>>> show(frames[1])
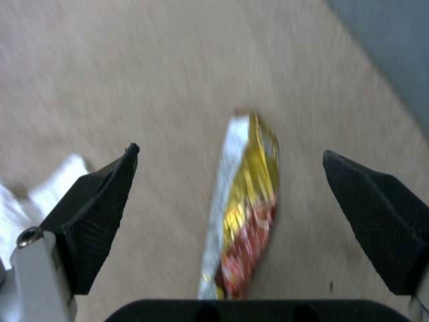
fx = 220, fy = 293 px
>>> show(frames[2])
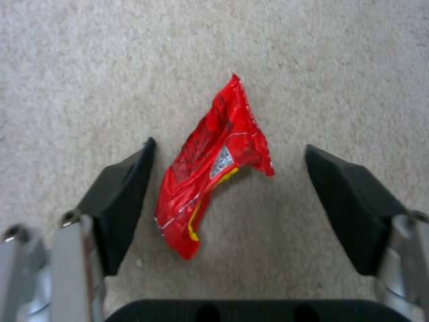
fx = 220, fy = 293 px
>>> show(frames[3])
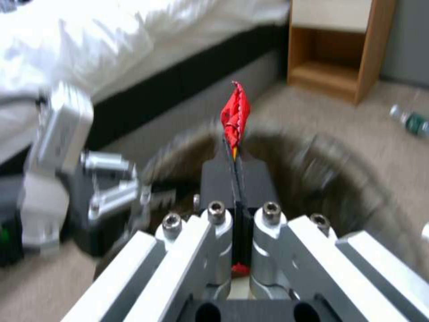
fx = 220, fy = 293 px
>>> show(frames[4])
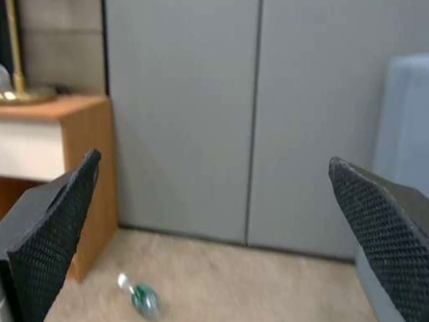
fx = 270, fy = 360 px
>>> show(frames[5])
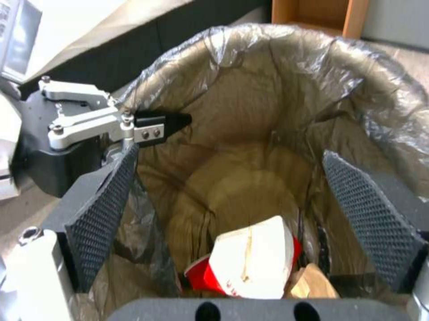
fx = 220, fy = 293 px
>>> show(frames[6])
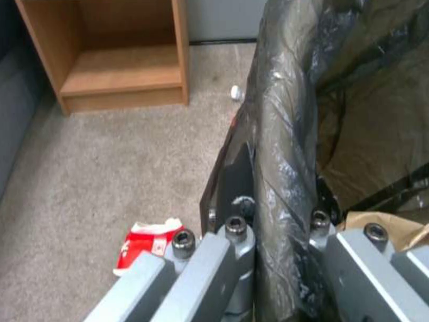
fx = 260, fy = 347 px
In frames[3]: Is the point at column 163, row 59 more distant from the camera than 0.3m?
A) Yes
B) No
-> A
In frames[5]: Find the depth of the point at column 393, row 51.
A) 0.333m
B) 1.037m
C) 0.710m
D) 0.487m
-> B
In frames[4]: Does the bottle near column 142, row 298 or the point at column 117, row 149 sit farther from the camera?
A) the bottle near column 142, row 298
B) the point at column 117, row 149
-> B
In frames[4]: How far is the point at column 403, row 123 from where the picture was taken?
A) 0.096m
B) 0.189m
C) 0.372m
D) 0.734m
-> D
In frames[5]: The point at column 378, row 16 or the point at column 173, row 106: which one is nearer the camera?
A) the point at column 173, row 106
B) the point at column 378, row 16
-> A
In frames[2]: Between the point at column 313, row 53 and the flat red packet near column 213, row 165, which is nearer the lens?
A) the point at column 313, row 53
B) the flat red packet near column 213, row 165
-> B
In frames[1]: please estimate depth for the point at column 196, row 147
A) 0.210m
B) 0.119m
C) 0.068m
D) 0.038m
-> A
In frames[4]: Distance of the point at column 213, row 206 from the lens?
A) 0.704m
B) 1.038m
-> B
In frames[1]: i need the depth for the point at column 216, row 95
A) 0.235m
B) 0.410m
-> A
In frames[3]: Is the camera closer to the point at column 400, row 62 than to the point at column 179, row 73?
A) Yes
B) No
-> B
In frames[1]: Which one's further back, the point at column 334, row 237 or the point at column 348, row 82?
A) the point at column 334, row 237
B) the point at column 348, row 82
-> B
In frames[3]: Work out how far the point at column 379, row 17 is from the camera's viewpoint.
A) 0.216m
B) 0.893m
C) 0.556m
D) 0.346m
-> B
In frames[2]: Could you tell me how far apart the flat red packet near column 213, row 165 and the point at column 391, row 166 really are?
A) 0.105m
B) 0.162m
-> A
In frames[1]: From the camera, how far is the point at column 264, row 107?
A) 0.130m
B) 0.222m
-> B
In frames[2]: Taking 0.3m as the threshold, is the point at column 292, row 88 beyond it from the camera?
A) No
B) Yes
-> A
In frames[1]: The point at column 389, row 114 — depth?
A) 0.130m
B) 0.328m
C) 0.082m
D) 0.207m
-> D
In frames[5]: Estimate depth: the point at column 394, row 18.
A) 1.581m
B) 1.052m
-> B
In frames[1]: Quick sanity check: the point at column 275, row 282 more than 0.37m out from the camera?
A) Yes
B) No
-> B
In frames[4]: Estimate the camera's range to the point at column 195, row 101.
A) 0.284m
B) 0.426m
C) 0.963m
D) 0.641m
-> C
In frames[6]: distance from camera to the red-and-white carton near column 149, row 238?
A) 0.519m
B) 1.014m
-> A
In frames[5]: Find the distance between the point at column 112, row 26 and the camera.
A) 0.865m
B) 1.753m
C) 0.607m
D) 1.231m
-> C
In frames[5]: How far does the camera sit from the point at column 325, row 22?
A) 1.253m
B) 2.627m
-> A
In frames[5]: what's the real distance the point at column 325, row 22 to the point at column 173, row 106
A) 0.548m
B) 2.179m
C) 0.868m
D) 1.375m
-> D
